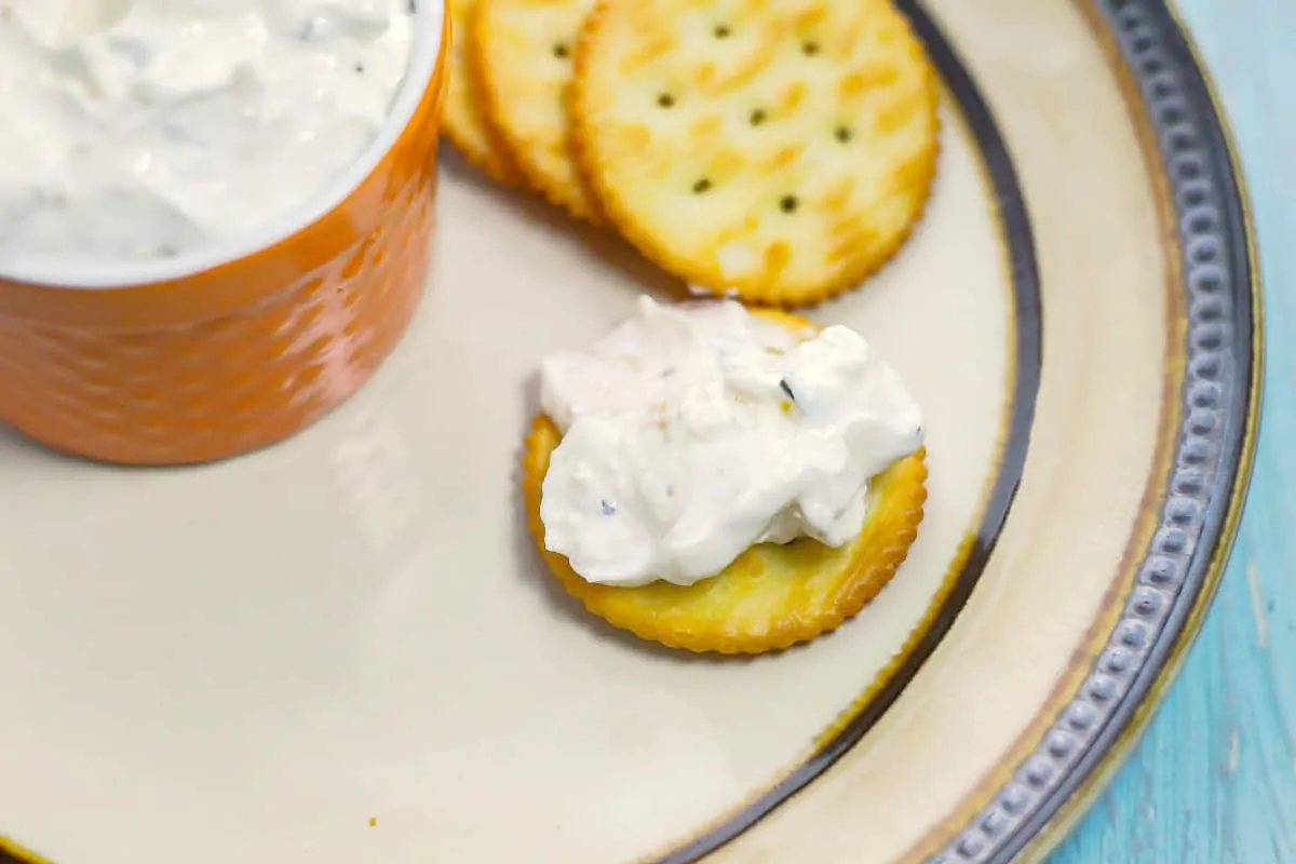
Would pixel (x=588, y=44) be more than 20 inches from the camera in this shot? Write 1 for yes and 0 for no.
0
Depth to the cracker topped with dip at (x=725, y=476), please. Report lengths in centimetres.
22.3 centimetres
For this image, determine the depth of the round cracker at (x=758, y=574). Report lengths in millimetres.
233 millimetres
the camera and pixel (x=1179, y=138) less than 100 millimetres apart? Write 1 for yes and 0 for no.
0
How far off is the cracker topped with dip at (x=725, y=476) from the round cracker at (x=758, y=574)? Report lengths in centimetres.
1.6 centimetres
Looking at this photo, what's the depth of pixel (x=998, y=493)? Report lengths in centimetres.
24.0 centimetres
